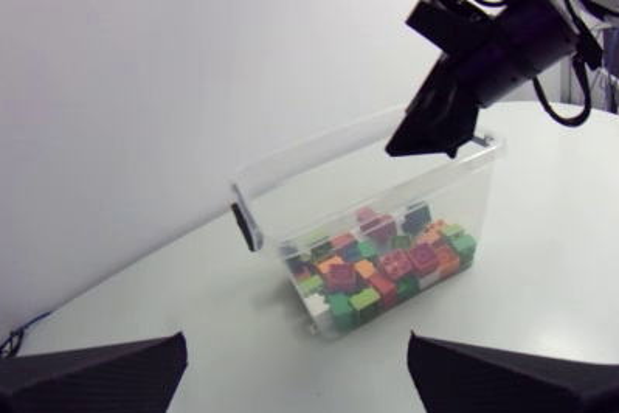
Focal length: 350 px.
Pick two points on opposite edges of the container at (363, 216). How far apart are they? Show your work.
True size ≈ 23.3 cm
Edges: (345, 125), (417, 294)
Apparent size = √((417 − 345)² + (294 − 125)²) = 184 px
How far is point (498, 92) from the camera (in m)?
0.219
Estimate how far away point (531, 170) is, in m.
0.540
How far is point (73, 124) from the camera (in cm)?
50.4
